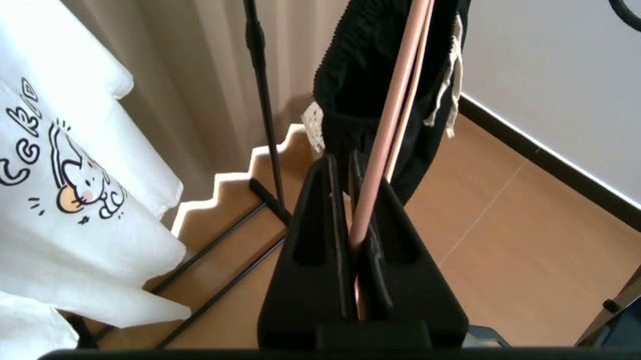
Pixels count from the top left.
Q: How far does the camera sit from the spot at (238, 146)? I need it in feet. Just the number.
A: 4.0
Q: Which is farther out, the spot at (188, 227) or the spot at (219, 112)?
A: spot at (188, 227)
Q: What's the depth to the spot at (491, 211)? I need it in feet. Just the number.
A: 4.3
Q: From where this photo was taken, how far away is the spot at (546, 93)? I need it in feet. Just the number.
A: 4.1
Q: Quick one: depth of the spot at (253, 86)? I need it in feet. Just the number.
A: 3.6
Q: What depth would a depth sensor at the camera report for the spot at (276, 236)? I need it in feet. Just the number.
A: 4.1
